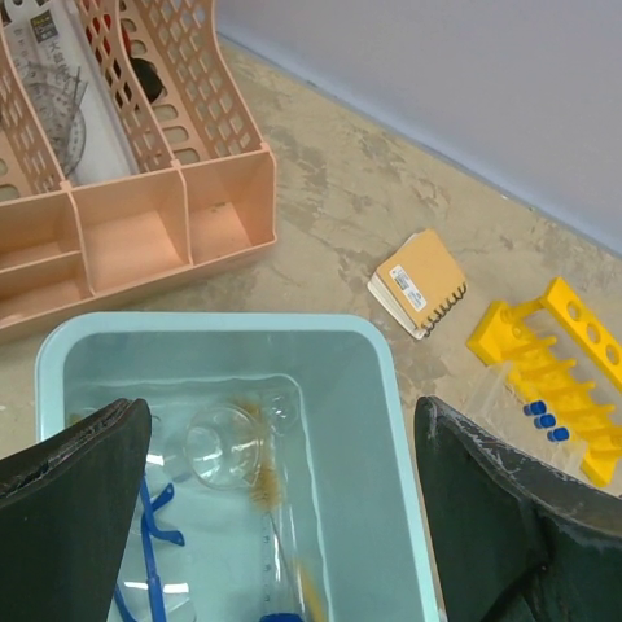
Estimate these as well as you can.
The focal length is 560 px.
1. How far must the jaws travel forward to reach the level of the brush at (267,498)?
A: 21.0 centimeters B: 10.1 centimeters
B
2. What direction, left or right, puts the gripper in line with the brush at (267,498)?
A: left B: right
A
